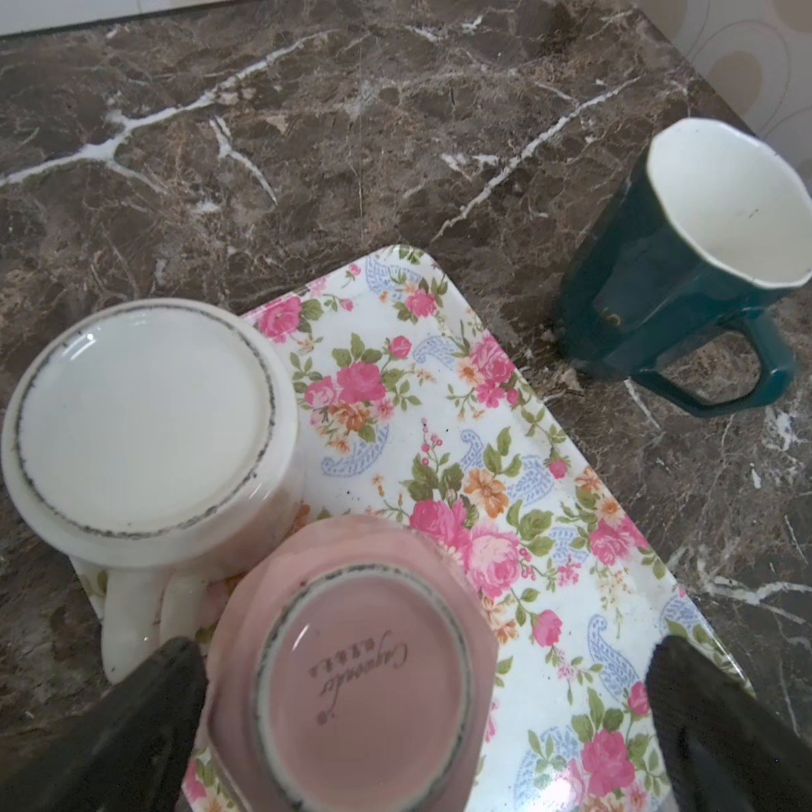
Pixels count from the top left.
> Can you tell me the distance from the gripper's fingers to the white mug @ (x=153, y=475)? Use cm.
around 9.1 cm
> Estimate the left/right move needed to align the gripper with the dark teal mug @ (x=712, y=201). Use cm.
13.7 cm to the right
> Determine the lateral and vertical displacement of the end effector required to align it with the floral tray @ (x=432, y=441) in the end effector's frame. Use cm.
0.7 cm to the right, then 3.5 cm down
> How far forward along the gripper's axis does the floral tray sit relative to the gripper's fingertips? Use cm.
around 14.6 cm
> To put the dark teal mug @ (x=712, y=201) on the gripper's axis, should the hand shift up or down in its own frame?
up
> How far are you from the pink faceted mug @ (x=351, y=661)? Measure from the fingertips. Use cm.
around 1.6 cm
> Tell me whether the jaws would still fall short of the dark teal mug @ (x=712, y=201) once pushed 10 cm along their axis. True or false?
true
